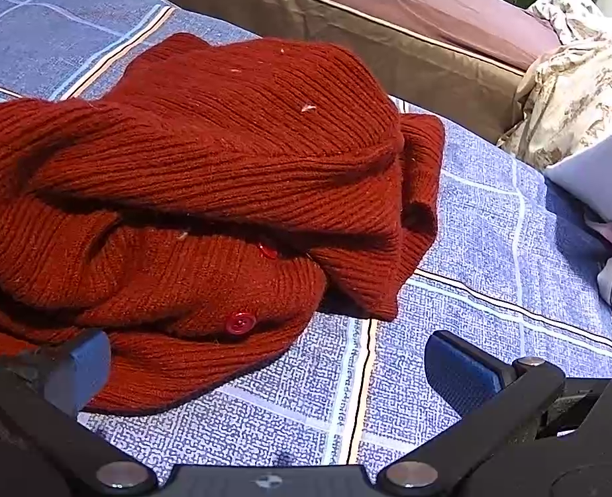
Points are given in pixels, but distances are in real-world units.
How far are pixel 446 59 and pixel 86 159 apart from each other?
3.162 ft

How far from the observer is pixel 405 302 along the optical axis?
0.424 meters

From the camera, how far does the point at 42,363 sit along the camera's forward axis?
0.302 ft

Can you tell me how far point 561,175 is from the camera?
58.5cm

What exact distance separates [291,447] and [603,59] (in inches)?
41.21

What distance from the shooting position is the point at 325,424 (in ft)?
1.084

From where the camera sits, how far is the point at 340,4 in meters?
0.945

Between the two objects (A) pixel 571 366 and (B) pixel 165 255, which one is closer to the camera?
(B) pixel 165 255

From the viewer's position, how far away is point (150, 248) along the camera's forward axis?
0.879 feet

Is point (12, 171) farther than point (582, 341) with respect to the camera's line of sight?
No

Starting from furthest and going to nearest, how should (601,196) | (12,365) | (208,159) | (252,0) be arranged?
1. (252,0)
2. (601,196)
3. (208,159)
4. (12,365)

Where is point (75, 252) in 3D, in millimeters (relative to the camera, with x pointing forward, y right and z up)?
(243, -121, -3)

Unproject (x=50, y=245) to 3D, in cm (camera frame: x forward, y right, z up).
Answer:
(23.9, -13.6, 0.0)

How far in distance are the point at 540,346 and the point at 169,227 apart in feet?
1.196

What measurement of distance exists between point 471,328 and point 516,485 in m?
0.395

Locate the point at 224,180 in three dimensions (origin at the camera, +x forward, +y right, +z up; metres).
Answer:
(0.268, -0.045, 0.037)

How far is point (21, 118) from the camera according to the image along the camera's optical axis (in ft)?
0.702

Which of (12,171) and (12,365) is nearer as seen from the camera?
(12,365)

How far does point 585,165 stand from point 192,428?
1.706ft

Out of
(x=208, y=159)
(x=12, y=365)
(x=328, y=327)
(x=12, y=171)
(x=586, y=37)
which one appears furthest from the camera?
(x=586, y=37)

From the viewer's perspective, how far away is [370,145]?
319 mm

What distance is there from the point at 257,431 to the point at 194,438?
43mm

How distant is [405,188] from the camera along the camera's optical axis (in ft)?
1.393
